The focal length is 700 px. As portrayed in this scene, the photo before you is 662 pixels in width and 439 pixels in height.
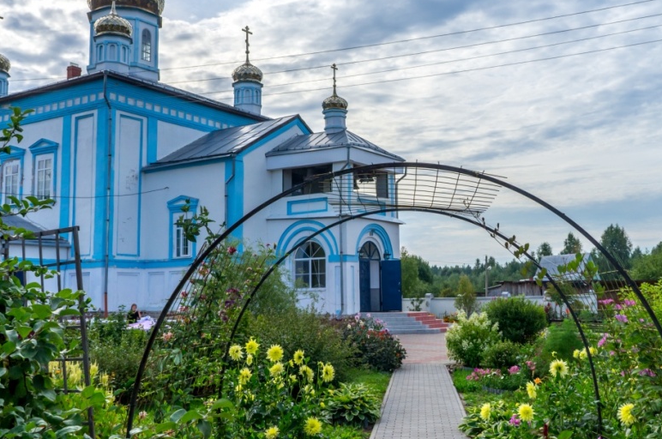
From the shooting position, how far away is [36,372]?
2.47 m

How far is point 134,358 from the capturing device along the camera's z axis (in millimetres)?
10245

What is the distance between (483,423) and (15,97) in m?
24.4

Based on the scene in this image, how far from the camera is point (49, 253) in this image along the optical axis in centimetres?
2307

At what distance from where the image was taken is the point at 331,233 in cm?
2406

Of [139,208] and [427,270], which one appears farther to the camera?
[427,270]

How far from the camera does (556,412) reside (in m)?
5.09

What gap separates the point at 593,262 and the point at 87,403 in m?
3.55

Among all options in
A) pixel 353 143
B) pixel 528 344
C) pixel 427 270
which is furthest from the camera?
pixel 427 270

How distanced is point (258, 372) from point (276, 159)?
1930 centimetres

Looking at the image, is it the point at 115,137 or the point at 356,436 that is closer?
the point at 356,436

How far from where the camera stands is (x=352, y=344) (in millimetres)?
13545

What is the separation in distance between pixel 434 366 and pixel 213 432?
1097 cm

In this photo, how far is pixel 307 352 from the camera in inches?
419

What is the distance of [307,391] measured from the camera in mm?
5519

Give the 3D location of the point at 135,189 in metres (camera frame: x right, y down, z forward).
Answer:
(-7.05, -1.08, 25.77)

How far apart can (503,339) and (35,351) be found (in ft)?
45.7

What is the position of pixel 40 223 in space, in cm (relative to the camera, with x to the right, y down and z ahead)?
(-1107, 13, 2742)

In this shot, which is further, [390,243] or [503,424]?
[390,243]

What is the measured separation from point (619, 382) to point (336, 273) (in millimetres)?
18202

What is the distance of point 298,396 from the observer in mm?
6070

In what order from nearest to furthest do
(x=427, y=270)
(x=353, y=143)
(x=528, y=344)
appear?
1. (x=528, y=344)
2. (x=353, y=143)
3. (x=427, y=270)

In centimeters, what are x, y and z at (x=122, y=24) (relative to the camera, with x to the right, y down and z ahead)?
(-796, -746, 2698)
